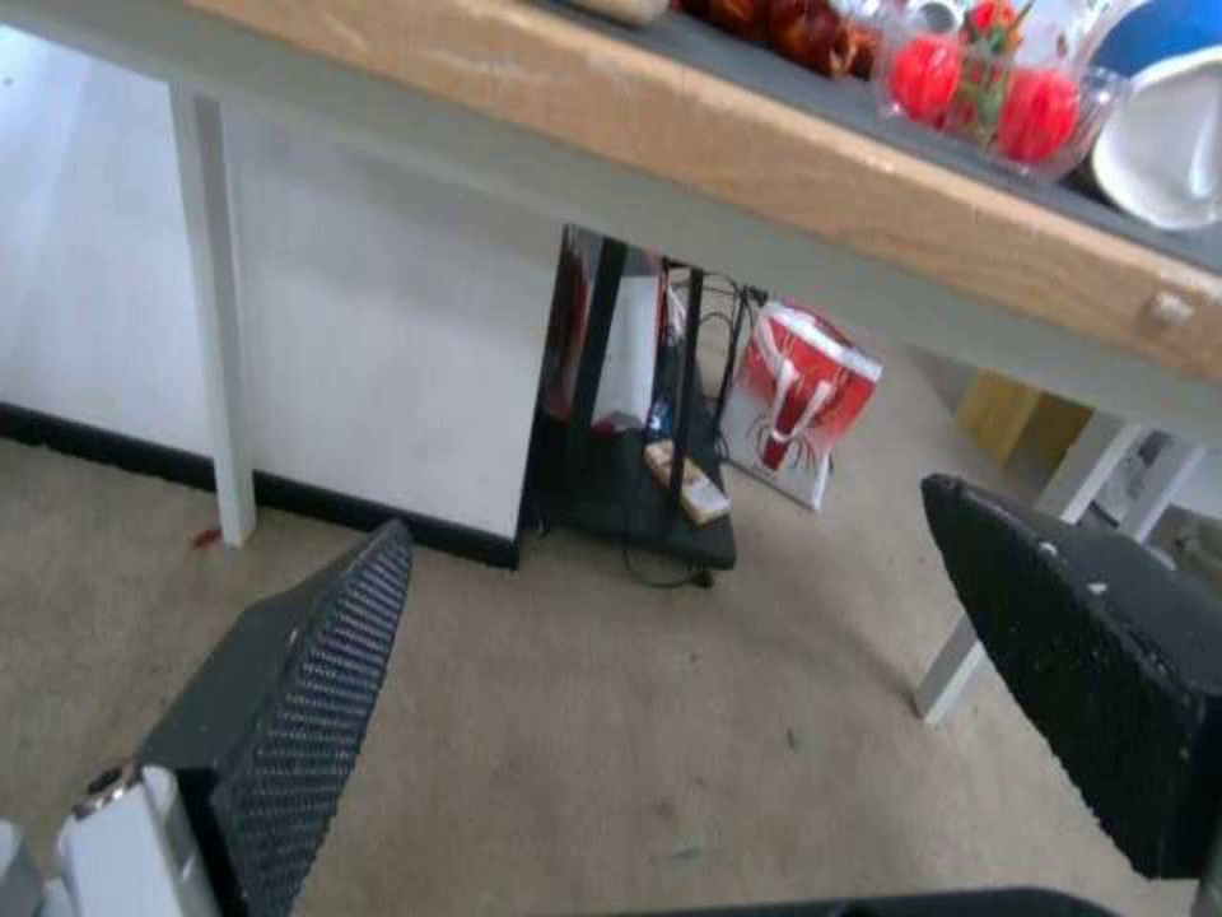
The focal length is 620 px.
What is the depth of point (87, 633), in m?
0.787
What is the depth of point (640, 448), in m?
1.284
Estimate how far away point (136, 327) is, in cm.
88.2
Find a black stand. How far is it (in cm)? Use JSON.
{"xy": [592, 482], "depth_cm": 117.1}
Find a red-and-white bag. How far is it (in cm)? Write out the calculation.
Position in the image: (803, 383)
Opposite edges: (737, 375), (848, 428)
Span in pixels = sqrt((848 - 737)**2 + (428 - 375)**2) = 123 px
Physical span ~ 26.1 cm
Depth = focal length * physical span / span in pixels = 620 * 26.1 / 123 = 131.6 cm
